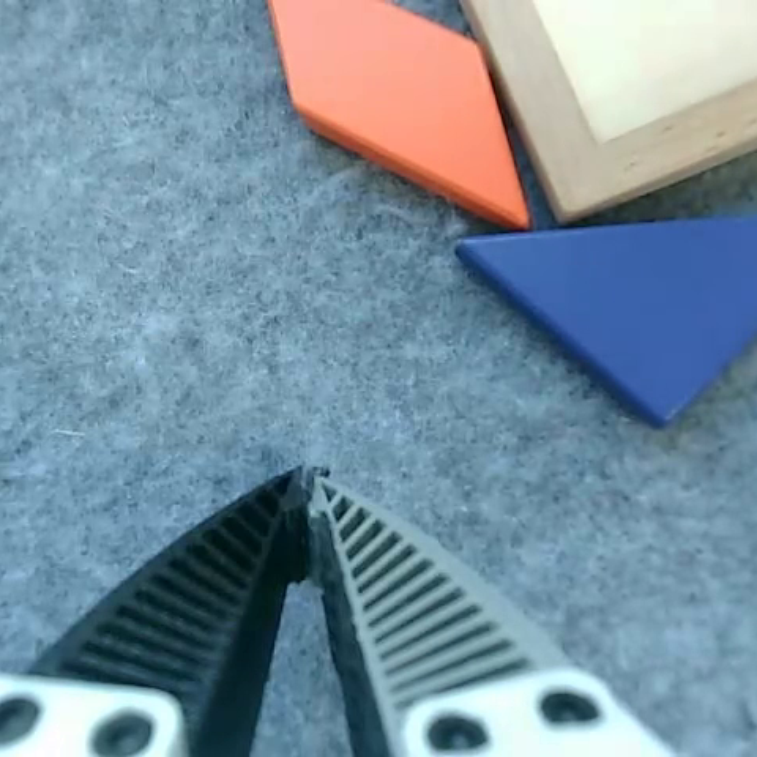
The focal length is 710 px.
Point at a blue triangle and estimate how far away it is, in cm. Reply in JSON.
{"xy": [671, 302], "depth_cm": 12.0}
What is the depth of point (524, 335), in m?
0.132
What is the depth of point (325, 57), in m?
0.133
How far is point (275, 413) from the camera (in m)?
0.139
